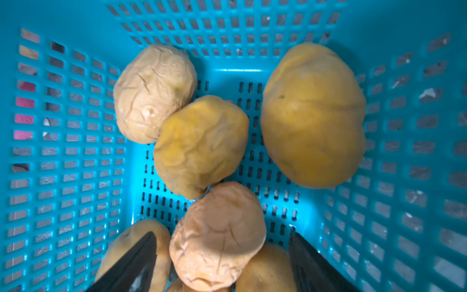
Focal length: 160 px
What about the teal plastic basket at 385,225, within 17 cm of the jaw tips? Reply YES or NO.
YES.
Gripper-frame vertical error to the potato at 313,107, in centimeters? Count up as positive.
7
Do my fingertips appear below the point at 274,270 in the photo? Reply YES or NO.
NO.
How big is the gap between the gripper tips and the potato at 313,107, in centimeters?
9
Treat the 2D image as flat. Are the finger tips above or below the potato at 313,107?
Below.
